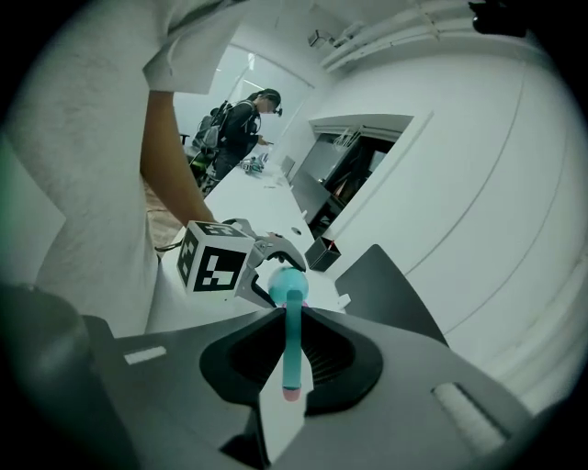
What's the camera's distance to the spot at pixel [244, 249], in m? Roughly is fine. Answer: Approximately 0.15 m.
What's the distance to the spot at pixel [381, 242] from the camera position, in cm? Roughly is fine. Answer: Approximately 64 cm.
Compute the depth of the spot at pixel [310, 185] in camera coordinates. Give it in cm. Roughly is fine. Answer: Approximately 99 cm.
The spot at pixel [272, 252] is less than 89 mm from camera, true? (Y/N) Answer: N.
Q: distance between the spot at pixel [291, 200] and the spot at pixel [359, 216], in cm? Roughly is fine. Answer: Approximately 55 cm.
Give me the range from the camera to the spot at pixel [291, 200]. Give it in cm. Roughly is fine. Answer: Approximately 110 cm.
